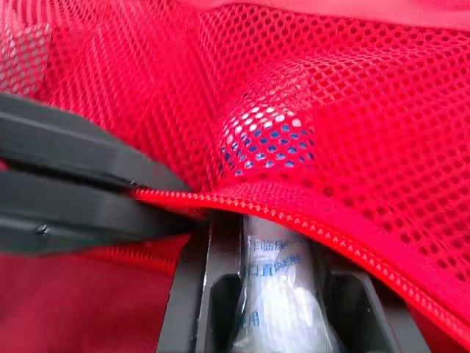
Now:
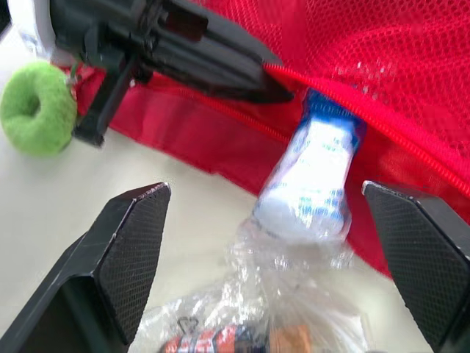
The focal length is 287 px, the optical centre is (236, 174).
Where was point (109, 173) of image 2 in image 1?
out of view
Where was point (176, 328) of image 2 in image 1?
out of view
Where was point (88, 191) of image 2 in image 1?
out of view
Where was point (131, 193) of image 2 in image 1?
on the gripper
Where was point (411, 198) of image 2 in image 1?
on the gripper
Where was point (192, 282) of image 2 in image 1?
out of view
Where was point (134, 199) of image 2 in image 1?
on the gripper
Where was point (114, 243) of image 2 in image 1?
on the gripper
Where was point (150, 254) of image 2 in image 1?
on the gripper
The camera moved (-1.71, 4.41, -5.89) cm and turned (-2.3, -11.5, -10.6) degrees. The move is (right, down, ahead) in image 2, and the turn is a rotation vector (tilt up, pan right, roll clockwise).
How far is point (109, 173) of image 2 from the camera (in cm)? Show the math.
Same point in image 1: out of view, so can't triangulate
Depth by eye ≈ 18.7 cm
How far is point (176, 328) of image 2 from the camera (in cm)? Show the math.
Same point in image 1: out of view, so can't triangulate
Depth by eye ≈ 13.7 cm
